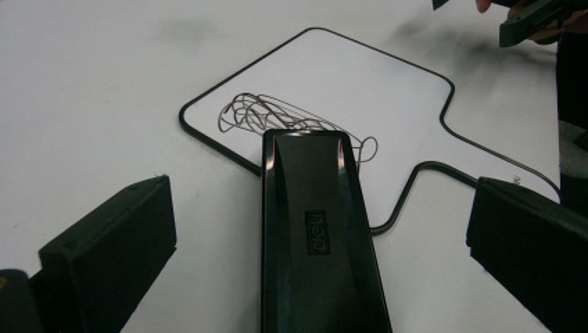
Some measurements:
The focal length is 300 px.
Along the viewing direction, how far away is the surface at (211,254)?
Approx. 15.2cm

What distance separates the surface at (67,179) from the camera?
Approx. 17.0cm

the surface at (273,268) further than 30cm from cam
No

Is the distance from the camera to the surface at (448,70) greater than the distance to the surface at (283,147)?
Yes

